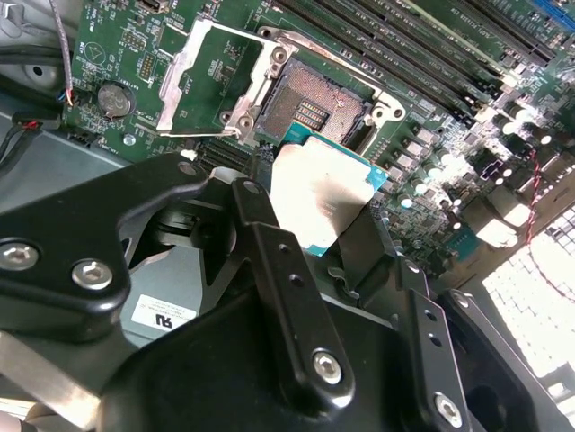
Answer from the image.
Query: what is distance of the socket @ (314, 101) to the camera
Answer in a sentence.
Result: The distance between the lens and the socket @ (314, 101) is 22.0 cm.
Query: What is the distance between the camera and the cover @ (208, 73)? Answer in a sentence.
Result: Along the camera's viewing axis, the cover @ (208, 73) is 21.5 cm out.
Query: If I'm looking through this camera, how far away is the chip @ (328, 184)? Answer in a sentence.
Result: The chip @ (328, 184) appears at a camera distance of 14.6 cm.
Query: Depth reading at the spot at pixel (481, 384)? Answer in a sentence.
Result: The distance between the lens and the spot at pixel (481, 384) is 9.5 cm.
